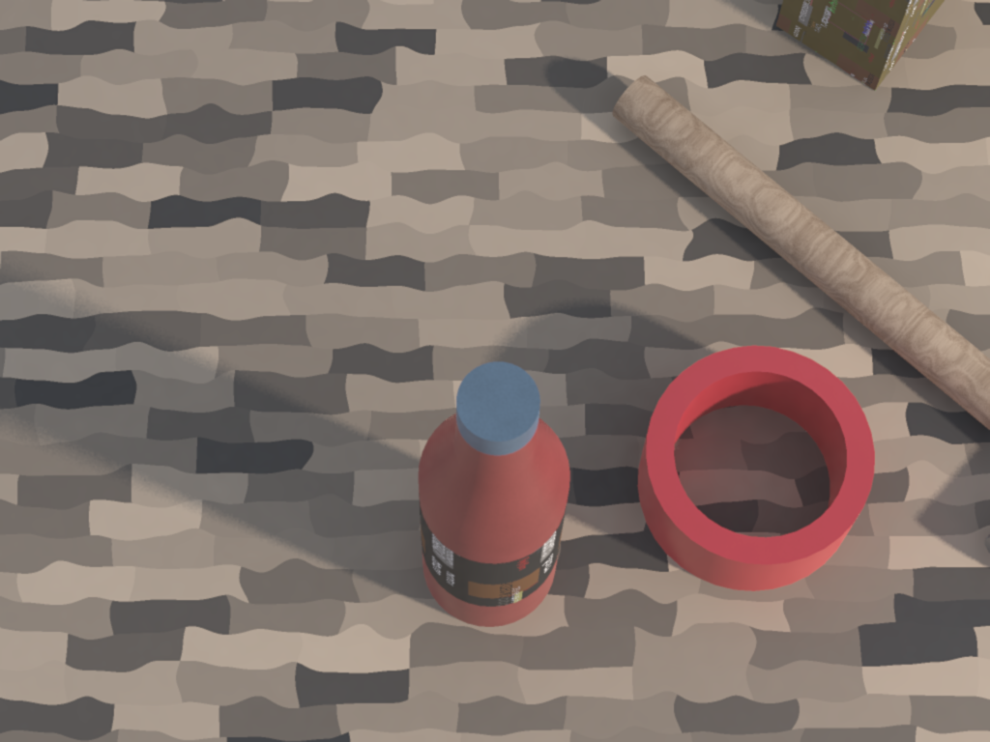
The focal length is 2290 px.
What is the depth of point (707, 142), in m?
1.077
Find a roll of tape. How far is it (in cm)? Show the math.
Position in the image: (789, 397)
Edges: (688, 570), (817, 363)
Size in pixels = √((817 − 688)² + (570 − 363)²) = 244 px
Actual size ≈ 10.9 cm
Depth = focal length × actual size ÷ size in pixels = 2290 × 10.9 ÷ 244 = 102.3 cm
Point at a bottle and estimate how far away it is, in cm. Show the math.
Position in the image: (492, 499)
Edges: (419, 488), (567, 500)
Size in pixels = √((567 − 419)² + (500 − 488)²) = 148 px
Actual size ≈ 5.8 cm
Depth = focal length × actual size ÷ size in pixels = 2290 × 5.8 ÷ 148 = 89.7 cm
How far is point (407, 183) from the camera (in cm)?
109.5
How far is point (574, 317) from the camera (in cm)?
107.4
